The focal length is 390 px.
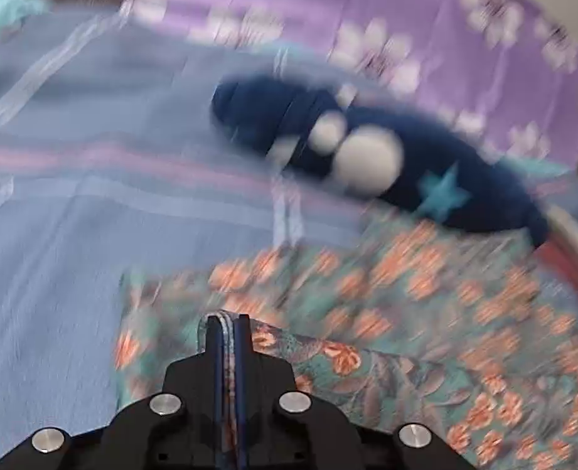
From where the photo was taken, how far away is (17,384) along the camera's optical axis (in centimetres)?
13.7

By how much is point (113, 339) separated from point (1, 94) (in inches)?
12.57

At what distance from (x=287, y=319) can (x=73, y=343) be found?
0.112 meters

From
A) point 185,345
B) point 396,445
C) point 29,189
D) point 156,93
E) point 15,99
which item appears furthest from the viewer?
point 156,93

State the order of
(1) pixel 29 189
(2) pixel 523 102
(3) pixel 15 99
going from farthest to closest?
(2) pixel 523 102 > (3) pixel 15 99 > (1) pixel 29 189

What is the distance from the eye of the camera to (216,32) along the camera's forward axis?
2.450 feet

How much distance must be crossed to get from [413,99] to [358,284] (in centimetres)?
81.7

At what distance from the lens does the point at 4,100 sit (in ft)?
0.984

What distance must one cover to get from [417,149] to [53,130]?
341 millimetres

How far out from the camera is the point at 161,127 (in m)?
0.342

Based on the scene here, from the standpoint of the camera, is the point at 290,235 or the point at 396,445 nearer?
the point at 396,445

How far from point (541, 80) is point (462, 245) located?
1.074 meters

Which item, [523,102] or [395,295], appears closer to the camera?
[395,295]

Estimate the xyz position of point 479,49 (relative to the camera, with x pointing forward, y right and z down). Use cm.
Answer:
(91.6, 56.9, -51.6)

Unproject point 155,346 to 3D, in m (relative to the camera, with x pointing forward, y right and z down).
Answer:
(0.159, -0.058, 0.050)

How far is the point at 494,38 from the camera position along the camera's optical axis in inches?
35.97

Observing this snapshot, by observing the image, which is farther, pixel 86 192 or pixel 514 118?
pixel 514 118

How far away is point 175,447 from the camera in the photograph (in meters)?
0.065

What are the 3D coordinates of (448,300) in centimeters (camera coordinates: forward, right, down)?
(26.1, 11.7, 4.7)

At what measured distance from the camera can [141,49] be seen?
48.9cm

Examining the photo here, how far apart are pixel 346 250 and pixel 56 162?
235 millimetres

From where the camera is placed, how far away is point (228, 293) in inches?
7.93

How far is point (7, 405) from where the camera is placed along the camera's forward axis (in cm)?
12.8
